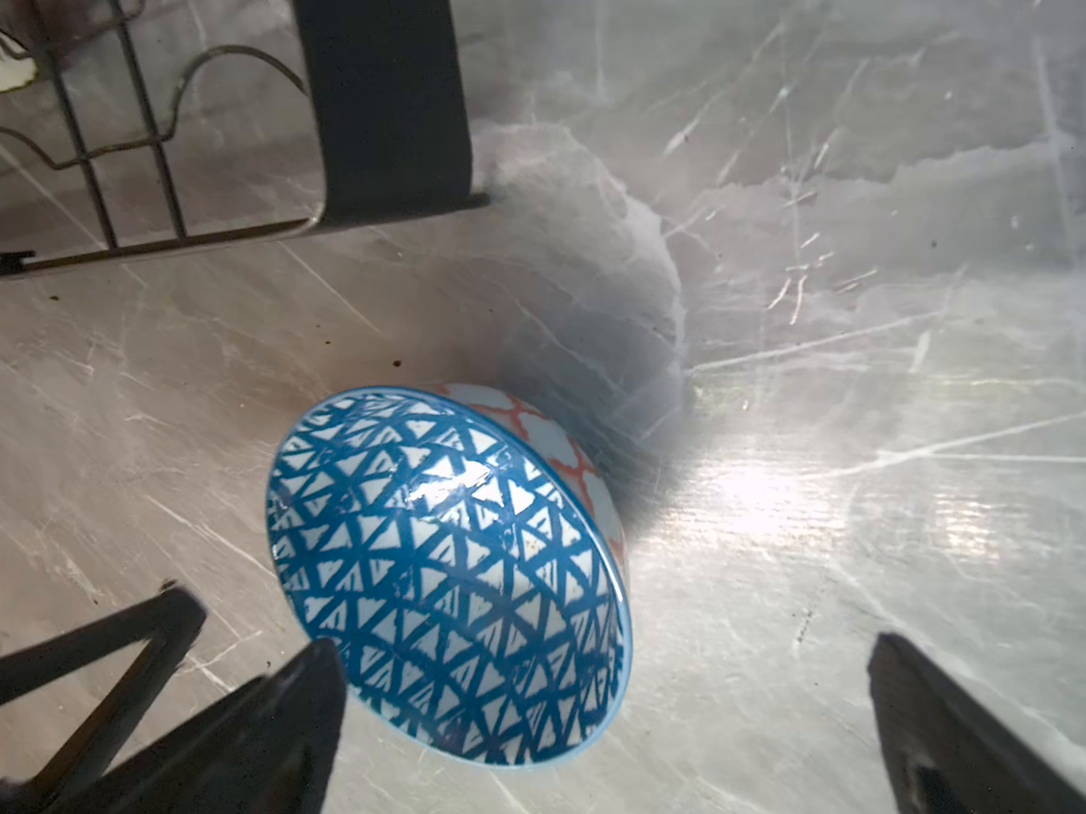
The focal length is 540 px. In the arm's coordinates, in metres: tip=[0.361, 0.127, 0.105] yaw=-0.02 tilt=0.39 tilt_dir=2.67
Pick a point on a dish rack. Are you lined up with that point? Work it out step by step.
Dish rack: pixel (380, 53)
Going straight down, the gripper lands at: (696, 438)
Error right in the image ≈ -0.061 m
Error up in the image ≈ 0.099 m
Image right, in the arm's axes = (cos(yaw), sin(yaw)) = (cos(-0.02), sin(-0.02)) = (1.000, -0.020)
Image up, in the arm's axes = (-sin(yaw), cos(yaw)) = (0.020, 1.000)
Move = error right × image right + error up × image up = -0.061 × (1.000, -0.020) + 0.099 × (0.020, 1.000) = (-0.059, 0.100) m
Target = tip + move = (0.361, 0.127) + (-0.059, 0.100) = (0.302, 0.227) m
Length of the move = √((-0.059)² + 0.100²) = 0.116 m
Lined up (within 0.02 m)? 0.116 ≥ 0.02, so no
